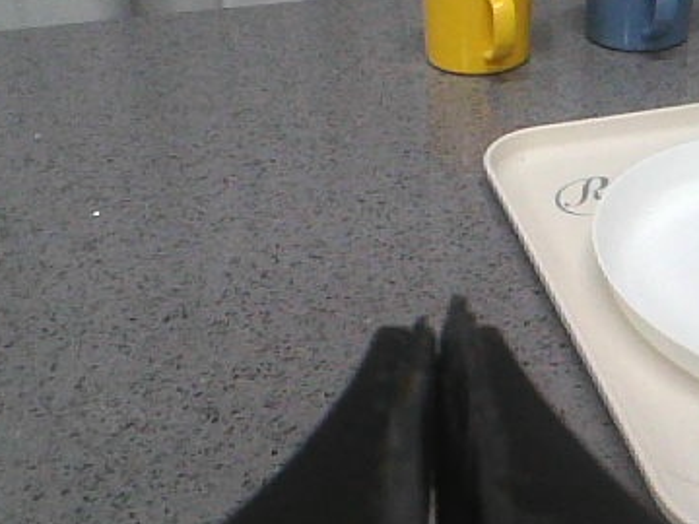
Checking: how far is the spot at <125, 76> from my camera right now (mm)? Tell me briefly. In camera coordinates, the spot at <125, 76> has a depth of 615 mm.
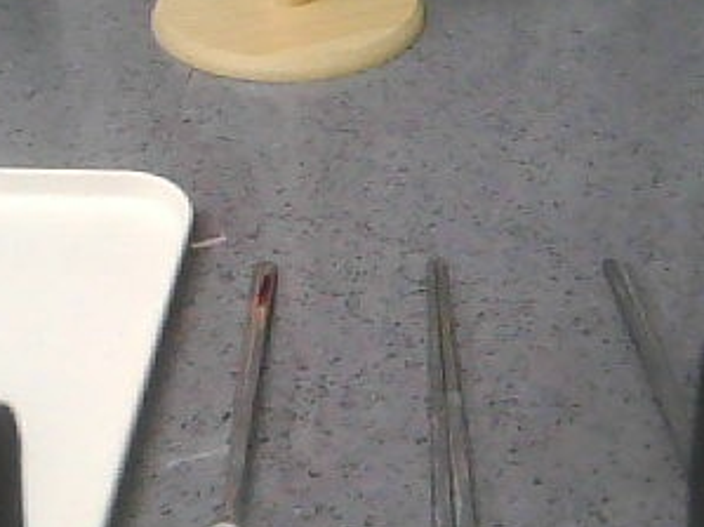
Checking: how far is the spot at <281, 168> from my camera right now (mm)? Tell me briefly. In camera coordinates, the spot at <281, 168> has a depth of 514 mm.
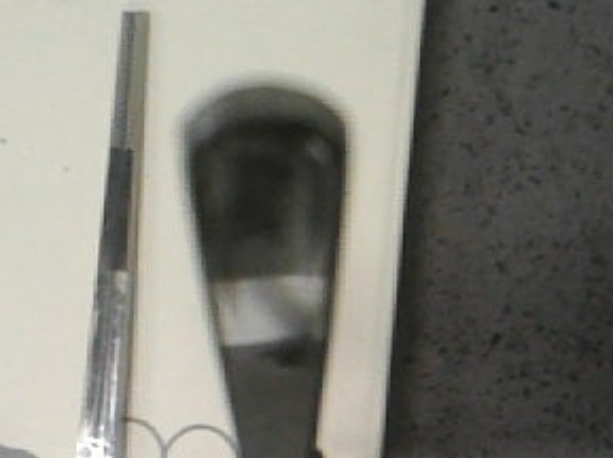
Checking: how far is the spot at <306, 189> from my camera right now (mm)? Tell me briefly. In camera coordinates, the spot at <306, 189> has a depth of 77 mm.
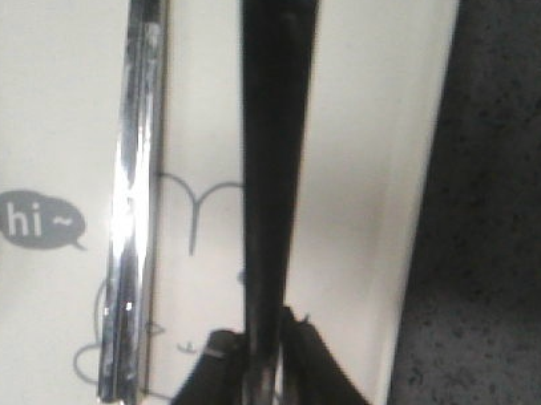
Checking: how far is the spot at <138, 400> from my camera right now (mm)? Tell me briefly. In camera coordinates, the spot at <138, 400> has a depth of 207 mm.
